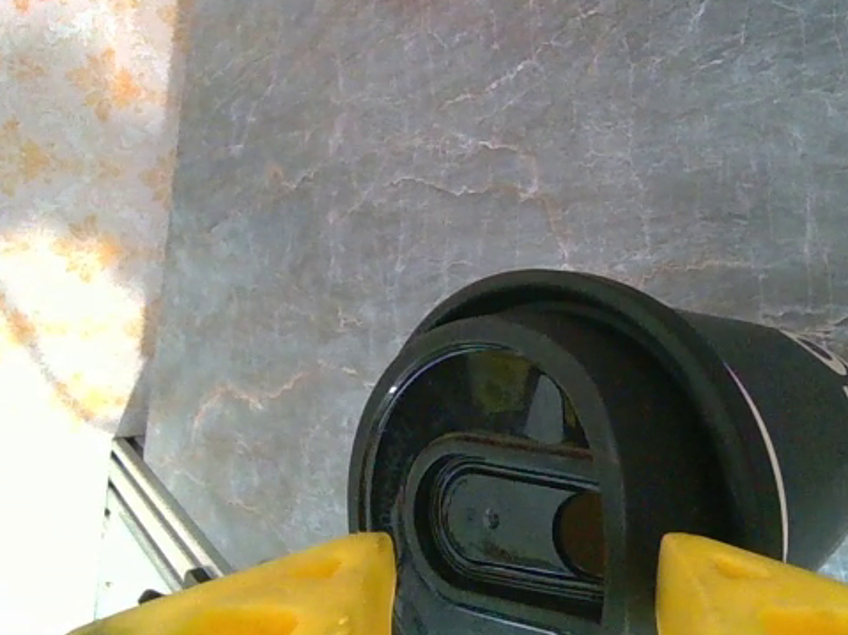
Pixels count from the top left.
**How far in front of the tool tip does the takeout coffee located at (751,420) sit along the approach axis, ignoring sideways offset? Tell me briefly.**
Still 2.2 cm.

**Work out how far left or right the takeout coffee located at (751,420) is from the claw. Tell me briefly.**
Estimate: 3.6 cm to the right.

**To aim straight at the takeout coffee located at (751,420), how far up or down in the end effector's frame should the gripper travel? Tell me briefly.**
Estimate: 0.8 cm up.

